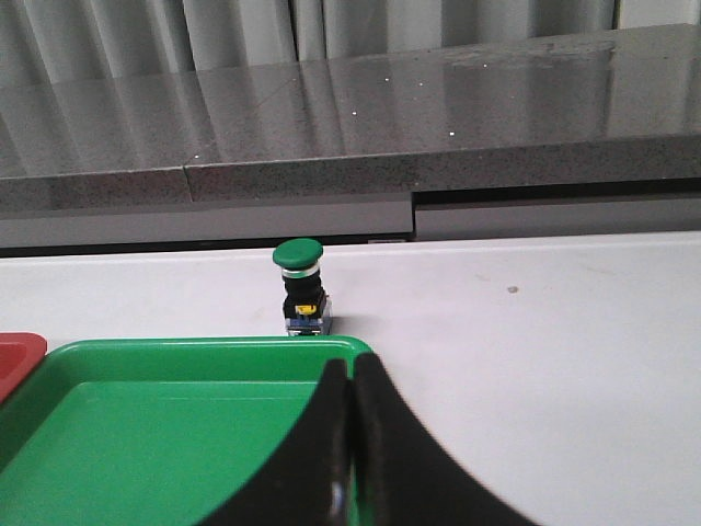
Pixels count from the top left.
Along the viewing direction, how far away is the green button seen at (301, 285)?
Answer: 0.401 meters
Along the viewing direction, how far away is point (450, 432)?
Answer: 0.332 meters
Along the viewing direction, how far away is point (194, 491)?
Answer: 0.312 meters
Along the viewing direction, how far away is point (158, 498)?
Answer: 0.311 meters
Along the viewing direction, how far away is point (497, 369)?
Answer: 0.375 meters
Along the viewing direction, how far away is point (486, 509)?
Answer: 0.063 meters
